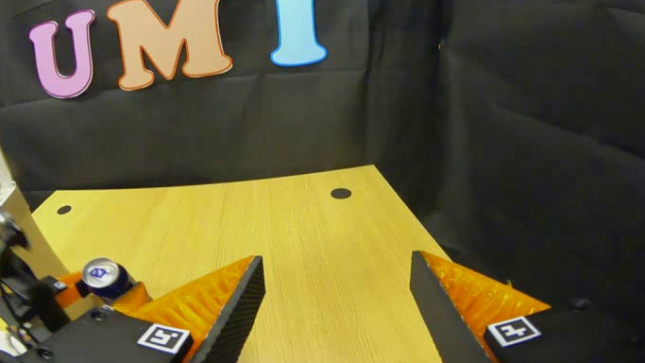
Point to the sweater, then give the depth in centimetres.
No sweater visible.
How far back from the lens is the point at (x=520, y=318)? Measure in centimetres.
7.7
Please report the distance between the lens and the black cloth wall at (x=580, y=65). Measure in centimetres.
45.5
What's the camera's distance to the point at (x=307, y=343)? Measure in centimetres.
36.2
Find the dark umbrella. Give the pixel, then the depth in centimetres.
Not found.
